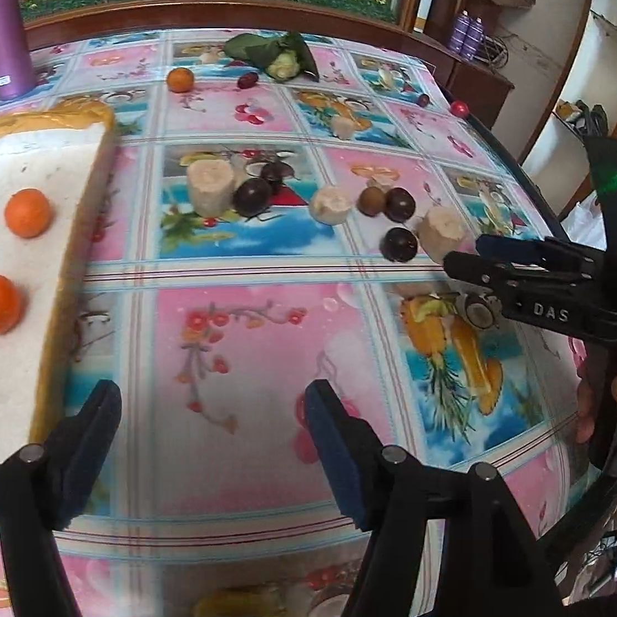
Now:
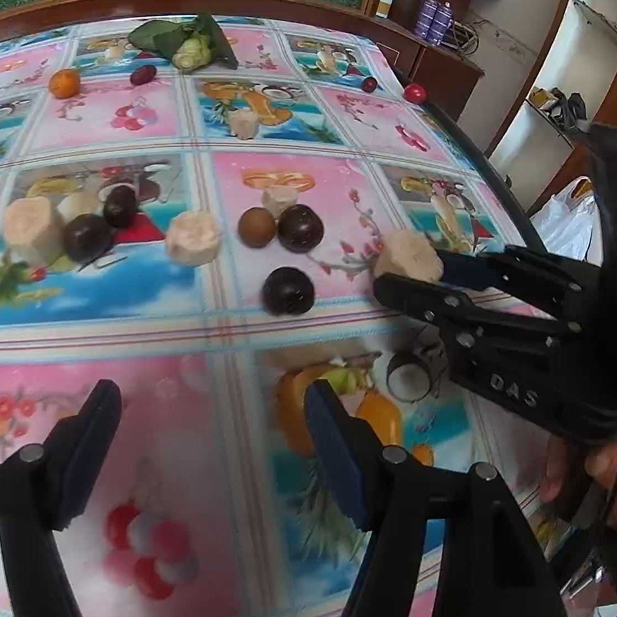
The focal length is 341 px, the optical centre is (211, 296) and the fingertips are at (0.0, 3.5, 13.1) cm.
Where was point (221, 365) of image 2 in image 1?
[363, 291]
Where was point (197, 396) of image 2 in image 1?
[351, 310]
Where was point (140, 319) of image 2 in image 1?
[301, 257]
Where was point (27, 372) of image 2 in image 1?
[216, 292]
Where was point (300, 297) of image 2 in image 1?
[411, 246]
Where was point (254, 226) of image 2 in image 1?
[373, 199]
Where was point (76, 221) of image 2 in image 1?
[248, 182]
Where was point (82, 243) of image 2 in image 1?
[253, 199]
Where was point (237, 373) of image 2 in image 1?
[374, 297]
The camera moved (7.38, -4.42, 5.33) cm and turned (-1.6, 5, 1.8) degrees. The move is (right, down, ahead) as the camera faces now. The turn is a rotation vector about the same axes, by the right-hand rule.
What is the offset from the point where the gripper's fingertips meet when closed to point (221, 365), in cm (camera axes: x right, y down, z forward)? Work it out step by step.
In image 1: (363, 291)
Lens distortion: too large to triangulate
Depth ≈ 15.5 cm
Right of the camera = (x − centre x) × depth ÷ focal length = (221 − 211) × 15.5 ÷ 341 = 0.5 cm
Down from the camera = (y − centre y) × depth ÷ focal length = (365 − 296) × 15.5 ÷ 341 = 3.1 cm
Offset = (right, down, depth) − fingertips = (0.5, 3.1, 15.5) − (0.0, 3.5, 13.1) = (0.5, -0.4, 2.4) cm
Is that point where the fingertips would close? no
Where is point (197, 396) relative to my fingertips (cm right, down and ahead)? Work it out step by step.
In image 1: (351, 310)
Lens distortion: too large to triangulate
Depth ≈ 14.7 cm
Right of the camera = (x − centre x) × depth ÷ focal length = (197 − 211) × 14.7 ÷ 341 = -0.6 cm
Down from the camera = (y − centre y) × depth ÷ focal length = (396 − 296) × 14.7 ÷ 341 = 4.3 cm
Offset = (right, down, depth) − fingertips = (-0.6, 4.3, 14.7) − (0.0, 3.5, 13.1) = (-0.6, 0.8, 1.6) cm
Is that point where the fingertips would close? maybe
